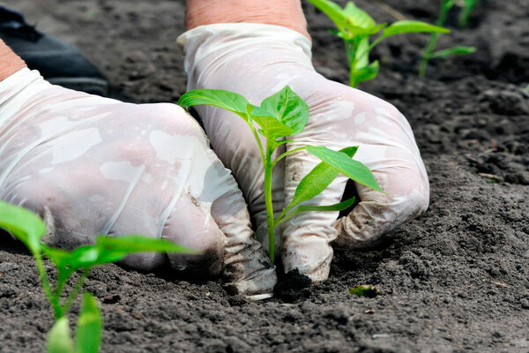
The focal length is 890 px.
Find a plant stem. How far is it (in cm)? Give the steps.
Pixel: (269, 207)
Opposite edges: (267, 153), (272, 263)
Span in the image = √((272 − 267)² + (263 − 153)²) = 110 px
True span ≈ 6.2 cm
Depth = focal length × true span ÷ span in the image = 890 × 6.2 ÷ 110 = 50.2 cm
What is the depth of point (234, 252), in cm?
53.6
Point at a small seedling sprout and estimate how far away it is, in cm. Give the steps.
Pixel: (273, 131)
Opposite edges: (196, 89), (349, 206)
Span in the image = √((349 − 196)² + (206 − 89)²) = 193 px
True span ≈ 10.8 cm
Depth = focal length × true span ÷ span in the image = 890 × 10.8 ÷ 193 = 49.8 cm
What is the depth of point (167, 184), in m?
0.525
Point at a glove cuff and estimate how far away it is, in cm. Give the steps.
Pixel: (238, 42)
Opposite edges: (180, 46), (309, 39)
Span in the image = √((309 − 180)² + (46 − 39)²) = 129 px
True span ≈ 9.4 cm
Depth = focal length × true span ÷ span in the image = 890 × 9.4 ÷ 129 = 64.9 cm
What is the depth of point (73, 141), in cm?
54.0
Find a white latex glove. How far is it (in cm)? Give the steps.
Pixel: (326, 125)
Opposite edges: (203, 26), (388, 231)
Span in the image = √((388 − 203)² + (231 − 26)²) = 276 px
True span ≈ 17.4 cm
Depth = focal length × true span ÷ span in the image = 890 × 17.4 ÷ 276 = 56.1 cm
